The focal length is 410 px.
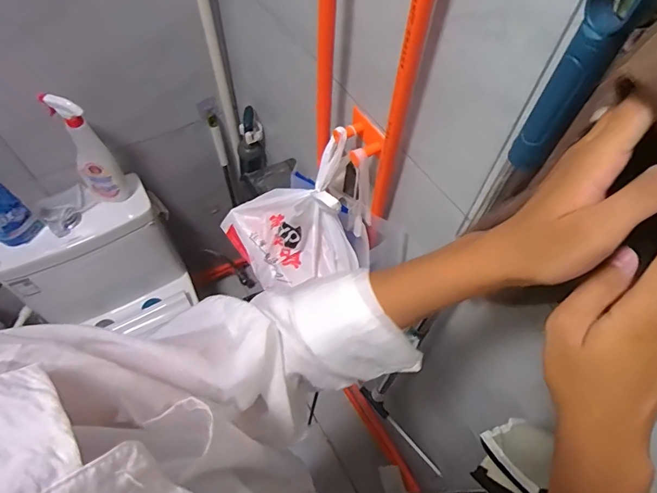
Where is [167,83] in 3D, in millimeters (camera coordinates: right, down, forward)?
(-374, -379, 954)

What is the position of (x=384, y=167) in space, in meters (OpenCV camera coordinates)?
(0.074, -0.105, 0.547)

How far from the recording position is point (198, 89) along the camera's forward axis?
1.020m

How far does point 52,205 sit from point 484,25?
3.360 feet

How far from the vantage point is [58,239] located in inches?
38.53

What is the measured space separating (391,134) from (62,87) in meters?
0.720

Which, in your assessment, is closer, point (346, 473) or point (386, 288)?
point (386, 288)

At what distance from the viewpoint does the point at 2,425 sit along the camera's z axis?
17.5 cm

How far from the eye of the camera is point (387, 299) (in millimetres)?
305

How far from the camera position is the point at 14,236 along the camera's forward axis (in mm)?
941

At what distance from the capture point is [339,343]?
0.324 m

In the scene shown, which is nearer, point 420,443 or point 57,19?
point 57,19

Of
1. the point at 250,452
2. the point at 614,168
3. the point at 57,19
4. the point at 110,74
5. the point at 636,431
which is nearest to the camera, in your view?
the point at 614,168

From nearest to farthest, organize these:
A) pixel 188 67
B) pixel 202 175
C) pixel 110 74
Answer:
pixel 110 74, pixel 188 67, pixel 202 175

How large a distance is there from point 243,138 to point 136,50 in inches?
11.57

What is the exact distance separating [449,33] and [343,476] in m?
1.416

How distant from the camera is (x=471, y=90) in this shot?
406mm

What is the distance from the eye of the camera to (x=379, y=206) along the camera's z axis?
61.8 centimetres

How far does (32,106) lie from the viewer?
2.735ft

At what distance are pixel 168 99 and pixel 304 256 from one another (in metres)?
0.627

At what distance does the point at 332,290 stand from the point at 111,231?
878mm

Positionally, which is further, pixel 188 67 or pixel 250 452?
pixel 188 67

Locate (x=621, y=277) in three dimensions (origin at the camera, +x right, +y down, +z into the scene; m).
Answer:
(0.169, 0.018, 0.237)
